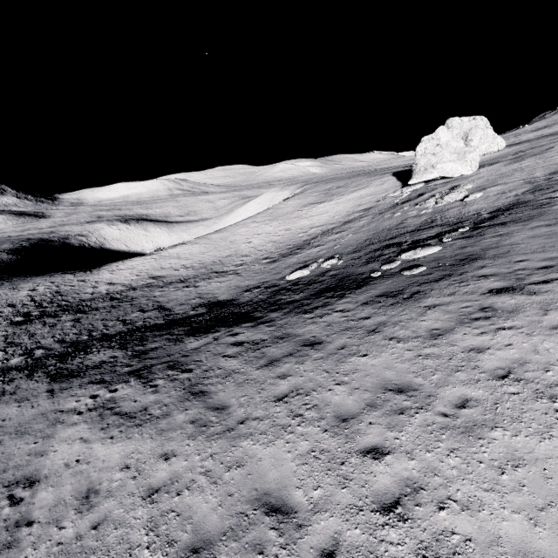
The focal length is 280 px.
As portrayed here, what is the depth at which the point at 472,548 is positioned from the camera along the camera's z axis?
4434mm

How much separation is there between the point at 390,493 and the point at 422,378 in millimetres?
3118

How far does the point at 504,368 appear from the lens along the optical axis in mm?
6996

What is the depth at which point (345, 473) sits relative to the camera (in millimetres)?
6098

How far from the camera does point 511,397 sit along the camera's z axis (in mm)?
6297

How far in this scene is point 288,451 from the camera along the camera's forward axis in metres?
7.07

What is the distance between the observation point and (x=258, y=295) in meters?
20.7

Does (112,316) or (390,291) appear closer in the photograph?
(390,291)

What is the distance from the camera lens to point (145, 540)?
624cm

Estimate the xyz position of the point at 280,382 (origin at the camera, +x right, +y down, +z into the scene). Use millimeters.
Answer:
(45, 3558, 9609)

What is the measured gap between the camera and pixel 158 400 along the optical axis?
11164mm

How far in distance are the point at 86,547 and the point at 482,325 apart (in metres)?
11.9

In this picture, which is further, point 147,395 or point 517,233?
point 517,233

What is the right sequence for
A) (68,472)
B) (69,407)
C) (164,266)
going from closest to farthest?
(68,472), (69,407), (164,266)

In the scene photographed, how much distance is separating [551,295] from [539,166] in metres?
23.6

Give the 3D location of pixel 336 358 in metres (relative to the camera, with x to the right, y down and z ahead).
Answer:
(1.98, 2.77, 9.67)

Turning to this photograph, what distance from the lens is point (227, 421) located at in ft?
28.8

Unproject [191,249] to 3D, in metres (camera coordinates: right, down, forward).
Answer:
(-14.88, -4.96, 47.38)

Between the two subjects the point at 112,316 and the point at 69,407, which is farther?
the point at 112,316

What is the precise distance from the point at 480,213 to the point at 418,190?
15.9 metres

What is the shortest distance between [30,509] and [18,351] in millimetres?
18358

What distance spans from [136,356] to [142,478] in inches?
377

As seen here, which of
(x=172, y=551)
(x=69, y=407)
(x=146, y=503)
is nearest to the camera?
(x=172, y=551)
